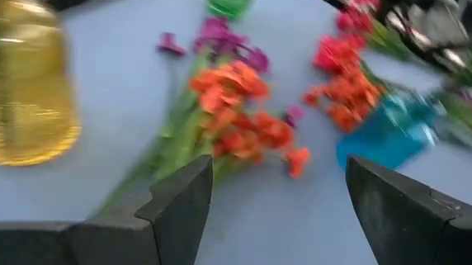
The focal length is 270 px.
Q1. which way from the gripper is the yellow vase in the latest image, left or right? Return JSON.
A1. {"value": "left"}

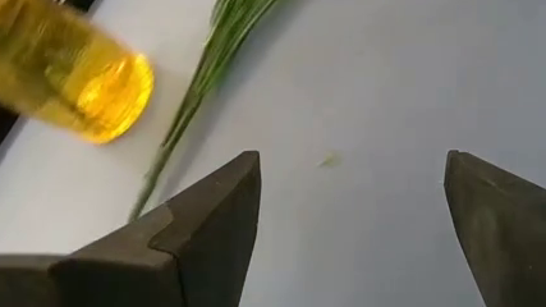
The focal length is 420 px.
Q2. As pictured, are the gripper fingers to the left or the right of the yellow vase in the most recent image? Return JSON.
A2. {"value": "right"}

